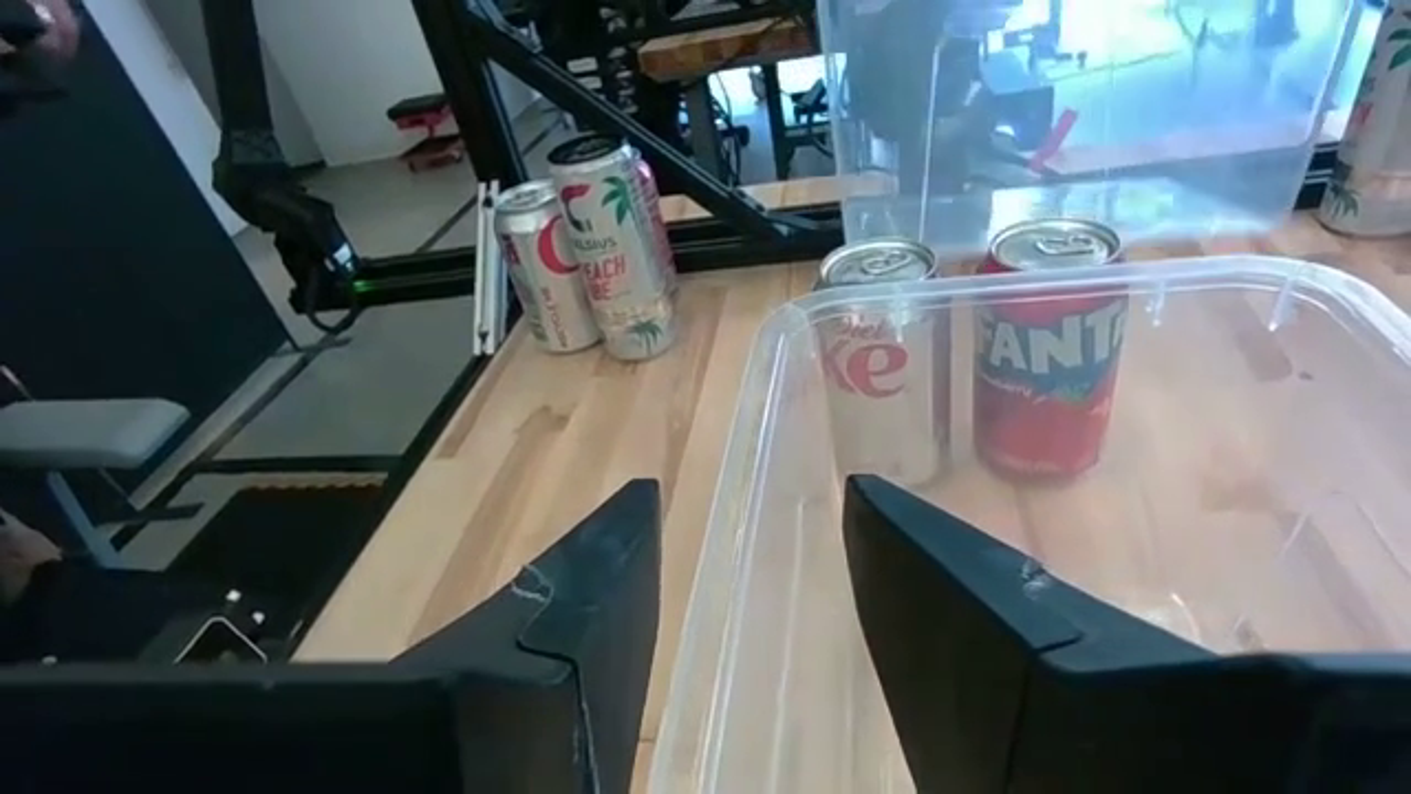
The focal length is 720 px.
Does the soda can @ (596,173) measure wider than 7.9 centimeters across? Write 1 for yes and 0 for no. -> 0
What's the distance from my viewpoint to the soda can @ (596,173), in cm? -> Maybe 45.6 centimeters.
